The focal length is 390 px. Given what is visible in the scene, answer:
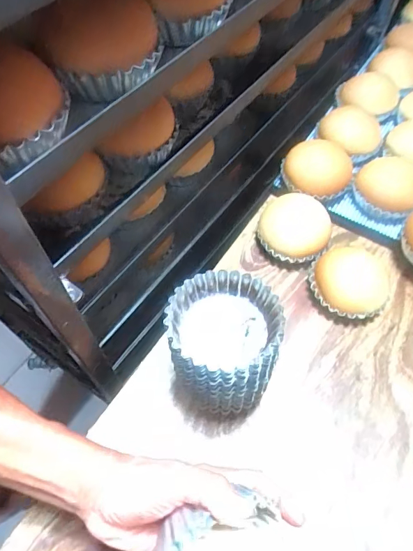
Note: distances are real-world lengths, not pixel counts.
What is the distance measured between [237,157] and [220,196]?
61mm

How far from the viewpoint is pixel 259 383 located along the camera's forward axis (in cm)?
34.8

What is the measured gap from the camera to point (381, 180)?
543 millimetres

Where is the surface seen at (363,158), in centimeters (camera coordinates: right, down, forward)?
(23.2, -17.2, 58.0)

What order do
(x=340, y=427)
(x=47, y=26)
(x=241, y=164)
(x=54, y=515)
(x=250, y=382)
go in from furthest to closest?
(x=241, y=164), (x=340, y=427), (x=54, y=515), (x=250, y=382), (x=47, y=26)

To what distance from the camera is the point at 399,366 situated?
46.6cm

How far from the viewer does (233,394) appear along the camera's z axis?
1.120ft

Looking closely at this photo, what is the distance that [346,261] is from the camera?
1.610 ft

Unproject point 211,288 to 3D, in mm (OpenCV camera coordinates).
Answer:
(4, 12, 375)

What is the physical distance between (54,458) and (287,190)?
43.3cm

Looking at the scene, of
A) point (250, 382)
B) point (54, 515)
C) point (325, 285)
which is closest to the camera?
point (250, 382)

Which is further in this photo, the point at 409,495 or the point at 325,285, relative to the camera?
the point at 325,285

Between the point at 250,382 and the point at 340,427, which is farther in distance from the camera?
the point at 340,427

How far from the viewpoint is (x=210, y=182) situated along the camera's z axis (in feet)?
1.758

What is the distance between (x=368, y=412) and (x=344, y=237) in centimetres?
24.5

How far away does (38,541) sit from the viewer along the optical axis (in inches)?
14.77

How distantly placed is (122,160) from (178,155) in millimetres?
60

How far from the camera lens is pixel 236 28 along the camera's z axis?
0.357 metres

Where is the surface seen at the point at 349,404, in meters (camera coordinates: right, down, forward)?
(0.162, 0.146, 0.444)

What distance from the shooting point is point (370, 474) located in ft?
1.339

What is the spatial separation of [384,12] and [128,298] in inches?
27.87

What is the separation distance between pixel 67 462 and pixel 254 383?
158mm

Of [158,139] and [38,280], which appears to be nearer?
[38,280]
